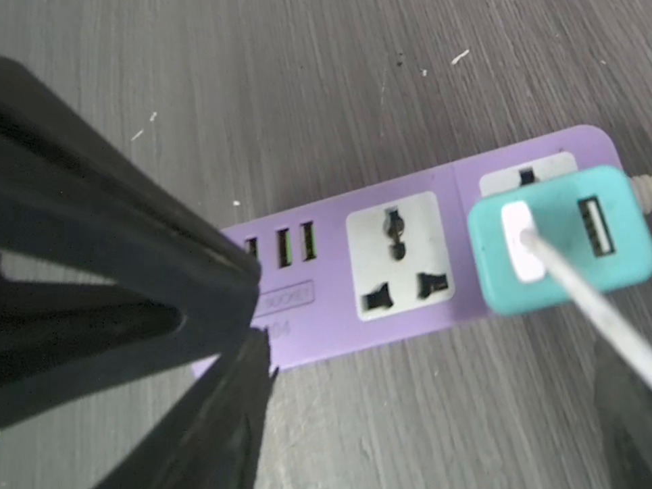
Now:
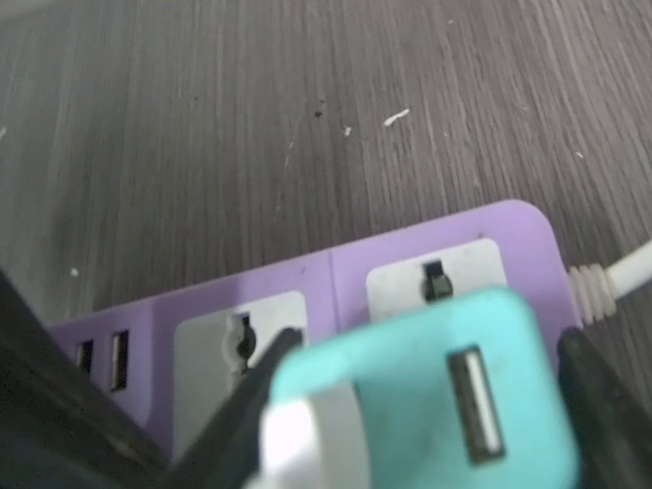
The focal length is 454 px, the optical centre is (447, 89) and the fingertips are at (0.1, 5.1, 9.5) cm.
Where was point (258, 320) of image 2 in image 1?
[404, 212]
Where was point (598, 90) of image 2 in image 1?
[611, 14]
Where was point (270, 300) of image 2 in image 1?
[411, 198]
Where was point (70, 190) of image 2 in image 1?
[218, 147]
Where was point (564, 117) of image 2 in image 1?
[588, 37]
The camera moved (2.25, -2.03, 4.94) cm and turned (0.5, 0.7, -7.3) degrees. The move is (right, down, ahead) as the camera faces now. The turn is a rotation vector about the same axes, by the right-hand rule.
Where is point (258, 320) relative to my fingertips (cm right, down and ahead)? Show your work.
Match in image 1: (404, 212)
Lens distortion: small
With the camera's turn undone = (404, 212) rotated by (-0.5, -0.7, 7.3) degrees = (383, 210)
Parallax in x = 383 − 258 = 125 px
Pixels from centre = 383 − 447 = -64 px
Depth = (focal length × move right − pixels from centre × move ahead) ÷ parallax = (454 × 2.25 − (-64) × 4.94) ÷ 125 = (1021.5 − (-316.16)) ÷ 125 = 1337.66 ÷ 125 = 10.7 cm
Right of the camera ≈ -4.5 cm
Down from the camera ≈ 5.1 cm
From the fingertips = (right, down, depth) − fingertips = (-4.5, 5.1, 10.7) − (0.1, 5.1, 9.5) = (-4.6, 0.0, 1.2) cm
Would the fingertips close on that exact spot? maybe
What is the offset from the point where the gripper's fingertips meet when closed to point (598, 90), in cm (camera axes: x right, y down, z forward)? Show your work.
Match in image 1: (611, 14)
Lens distortion: small, but non-square pixels can throw off triangulation
Depth by eye ≈ 15.3 cm
Right of the camera = (x − centre x) × depth ÷ focal length = (598 − 447) × 15.3 ÷ 454 = 5.1 cm
Down from the camera = (y − centre y) × depth ÷ focal length = (90 − 89) × 15.3 ÷ 454 = 0.0 cm
From the fingertips = (right, down, depth) − fingertips = (5.1, 0.0, 15.3) − (0.1, 5.1, 9.5) = (5.0, -5.1, 5.8) cm
Would the fingertips close on that exact spot? no
